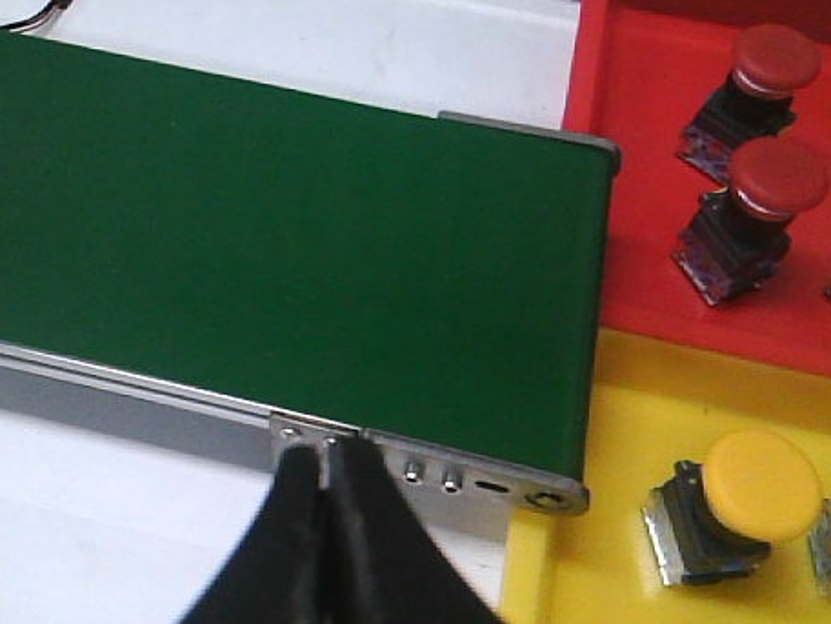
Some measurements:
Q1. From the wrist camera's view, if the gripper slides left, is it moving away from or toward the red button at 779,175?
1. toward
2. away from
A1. 2.

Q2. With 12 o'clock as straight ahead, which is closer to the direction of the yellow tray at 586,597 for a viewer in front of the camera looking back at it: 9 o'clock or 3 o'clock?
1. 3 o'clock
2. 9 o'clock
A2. 2.

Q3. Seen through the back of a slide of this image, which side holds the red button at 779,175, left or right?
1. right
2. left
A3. 2.

